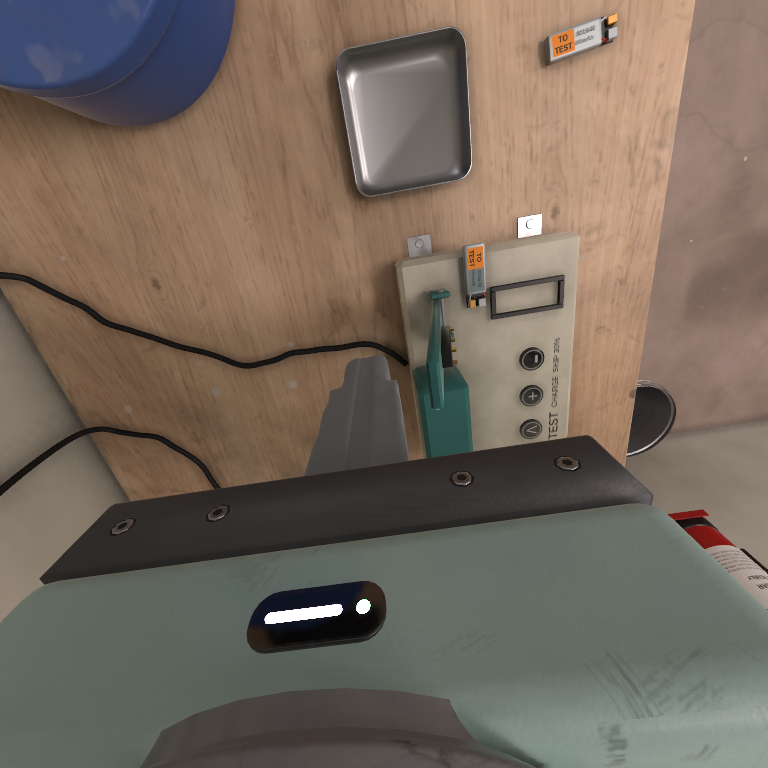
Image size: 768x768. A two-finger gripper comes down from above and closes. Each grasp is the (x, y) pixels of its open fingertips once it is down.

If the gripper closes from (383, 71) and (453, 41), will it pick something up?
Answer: No

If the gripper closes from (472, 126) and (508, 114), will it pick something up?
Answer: No

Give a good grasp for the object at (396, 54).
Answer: [[443, 116], [479, 109]]

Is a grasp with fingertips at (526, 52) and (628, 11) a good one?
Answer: Yes

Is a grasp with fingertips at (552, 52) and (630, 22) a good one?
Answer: No

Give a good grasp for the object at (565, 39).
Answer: [[576, 7], [579, 74]]

